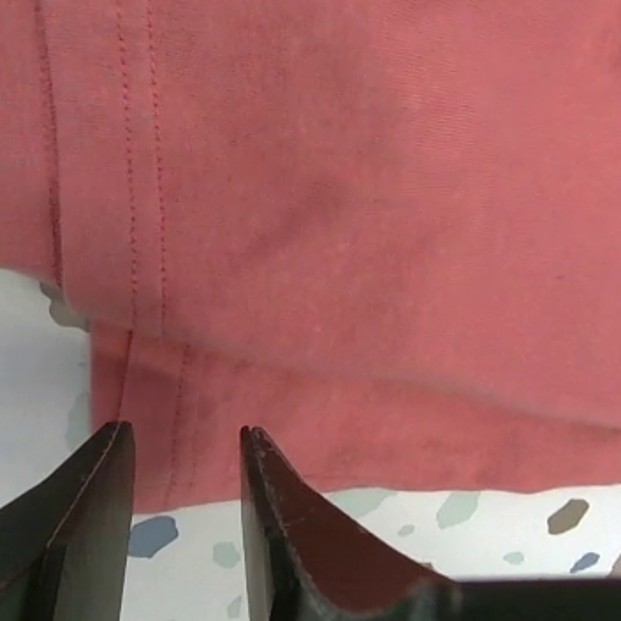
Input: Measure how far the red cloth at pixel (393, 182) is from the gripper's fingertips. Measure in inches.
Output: 3.2
